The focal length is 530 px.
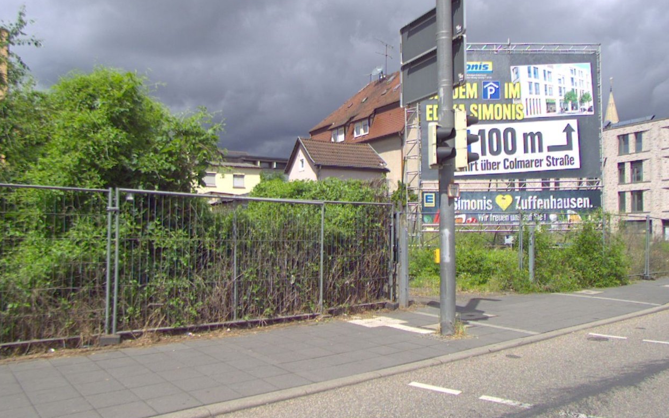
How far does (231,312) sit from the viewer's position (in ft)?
26.1

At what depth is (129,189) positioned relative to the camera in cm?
687

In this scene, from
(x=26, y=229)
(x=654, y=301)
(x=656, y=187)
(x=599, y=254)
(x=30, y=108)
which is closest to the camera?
(x=26, y=229)

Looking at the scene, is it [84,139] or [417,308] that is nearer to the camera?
[84,139]

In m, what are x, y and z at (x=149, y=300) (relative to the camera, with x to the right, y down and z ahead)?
(-2.66, 1.27, 7.45)

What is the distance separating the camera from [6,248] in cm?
747

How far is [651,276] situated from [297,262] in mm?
13499

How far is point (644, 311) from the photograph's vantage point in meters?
10.3

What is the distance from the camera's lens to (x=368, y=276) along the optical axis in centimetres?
979

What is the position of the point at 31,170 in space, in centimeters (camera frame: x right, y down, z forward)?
(-456, -56, 780)

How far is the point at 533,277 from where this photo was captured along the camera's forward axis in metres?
13.6

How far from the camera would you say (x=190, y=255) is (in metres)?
7.66

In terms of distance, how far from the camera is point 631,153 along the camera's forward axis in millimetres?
64332

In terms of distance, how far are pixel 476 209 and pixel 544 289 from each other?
4.64 m

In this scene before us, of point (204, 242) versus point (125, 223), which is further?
point (204, 242)

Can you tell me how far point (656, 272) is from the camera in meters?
17.7

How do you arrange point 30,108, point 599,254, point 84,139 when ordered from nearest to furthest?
point 84,139 < point 30,108 < point 599,254

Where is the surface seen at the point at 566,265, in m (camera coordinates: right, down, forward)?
(6.07, 1.46, 14.23)

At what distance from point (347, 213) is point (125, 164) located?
4015mm

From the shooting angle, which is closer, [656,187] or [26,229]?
[26,229]

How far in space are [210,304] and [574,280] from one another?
10148mm

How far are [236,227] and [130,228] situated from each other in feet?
5.06

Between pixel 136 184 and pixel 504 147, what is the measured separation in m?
13.2
